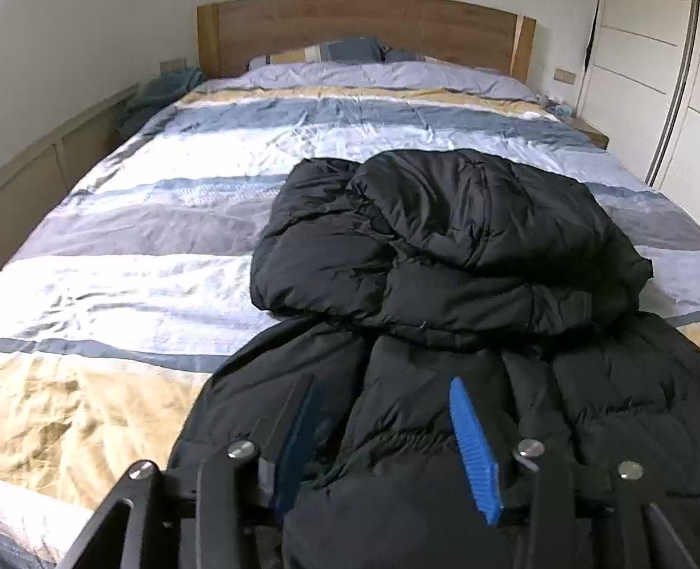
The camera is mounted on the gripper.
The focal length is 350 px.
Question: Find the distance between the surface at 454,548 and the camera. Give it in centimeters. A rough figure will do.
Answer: Roughly 15 cm.

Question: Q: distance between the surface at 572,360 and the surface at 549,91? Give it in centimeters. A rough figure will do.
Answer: About 219 cm, straight-line.

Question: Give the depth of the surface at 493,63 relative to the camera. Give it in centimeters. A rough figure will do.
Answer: About 155 cm.

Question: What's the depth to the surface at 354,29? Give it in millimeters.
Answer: 1431 mm from the camera.

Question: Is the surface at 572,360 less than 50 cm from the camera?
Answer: yes

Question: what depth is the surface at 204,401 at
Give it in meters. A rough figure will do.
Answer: It's about 0.25 m away.

